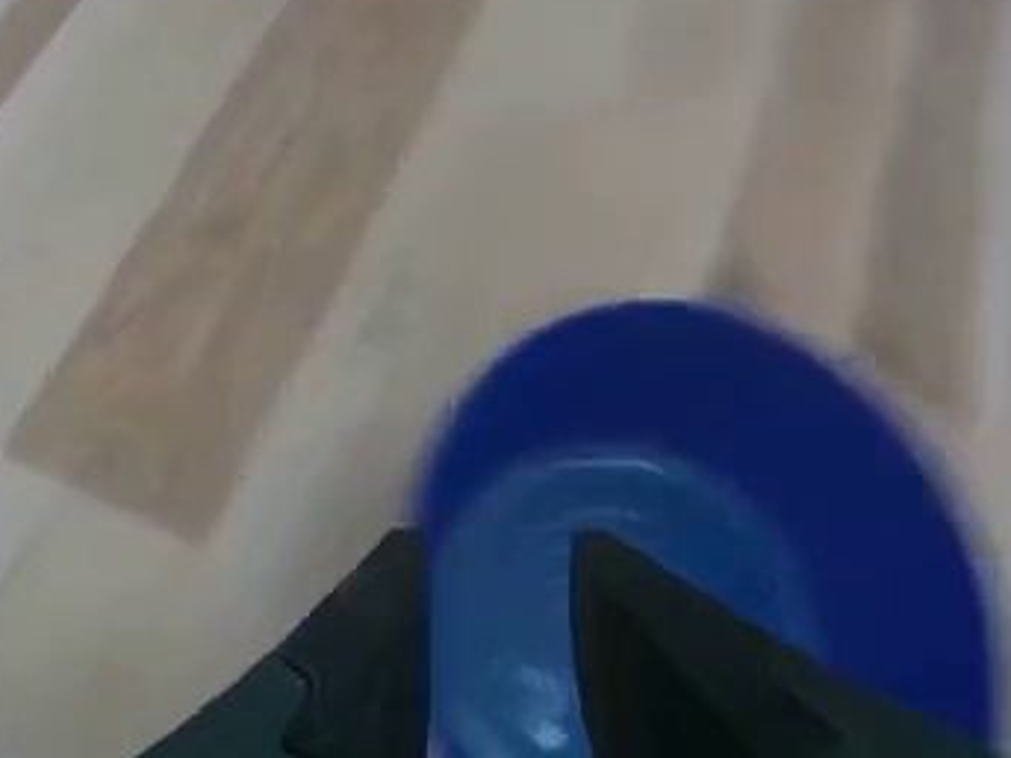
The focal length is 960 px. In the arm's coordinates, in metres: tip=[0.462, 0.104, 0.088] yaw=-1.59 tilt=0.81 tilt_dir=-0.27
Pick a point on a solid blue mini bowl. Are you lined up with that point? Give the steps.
Solid blue mini bowl: pixel (661, 379)
Where the gripper would land, going straight down: (337, 672)
Error right in the image ≈ 0.061 m
Error up in the image ≈ 0.058 m
Image right, in the arm's axes = (cos(yaw), sin(yaw)) = (cos(-1.59), sin(-1.59)) = (-0.019, -1.000)
Image up, in the arm's axes = (-sin(yaw), cos(yaw)) = (1.000, -0.019)
Move = error right * image right + error up * image up = 0.061 * (-0.019, -1.000) + 0.058 * (1.000, -0.019) = (0.057, -0.062) m
New position = tip + move = (0.462, 0.104) + (0.057, -0.062) = (0.519, 0.042) m
Distance to move = sqrt(0.057^2 + (-0.062)^2) = 0.084 m
Lined up (within 0.02 m)? 0.084 >= 0.02, so no
